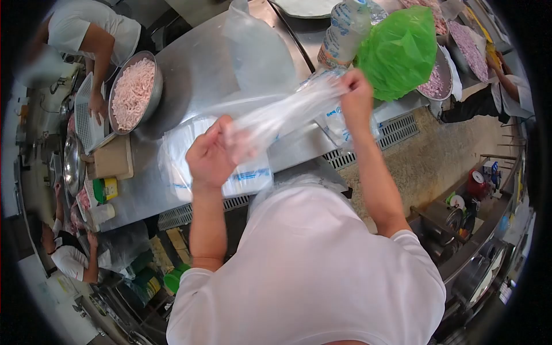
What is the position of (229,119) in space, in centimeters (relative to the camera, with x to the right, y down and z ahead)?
(-5.9, -7.0, 24.6)

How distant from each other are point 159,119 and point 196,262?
592mm

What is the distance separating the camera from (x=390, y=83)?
285 mm

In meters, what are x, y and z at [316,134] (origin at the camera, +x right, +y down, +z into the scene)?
(0.140, -0.101, 0.520)

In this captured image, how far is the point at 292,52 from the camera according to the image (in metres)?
0.500

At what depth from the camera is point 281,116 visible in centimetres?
25.9

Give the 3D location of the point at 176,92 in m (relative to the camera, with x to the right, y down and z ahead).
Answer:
(-0.372, -0.296, 0.584)

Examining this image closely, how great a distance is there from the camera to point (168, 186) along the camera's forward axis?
0.531m

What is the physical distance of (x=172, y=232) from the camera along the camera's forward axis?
155.0 cm

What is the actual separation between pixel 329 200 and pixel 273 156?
0.241 m

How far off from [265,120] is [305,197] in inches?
7.65

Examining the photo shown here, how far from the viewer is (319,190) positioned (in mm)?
389

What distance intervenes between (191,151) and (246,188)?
0.336 meters

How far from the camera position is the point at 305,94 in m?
0.255

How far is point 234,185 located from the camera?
22.32 inches

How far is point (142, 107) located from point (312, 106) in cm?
57.9

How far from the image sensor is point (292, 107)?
25.9 cm

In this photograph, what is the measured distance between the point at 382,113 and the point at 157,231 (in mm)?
2348
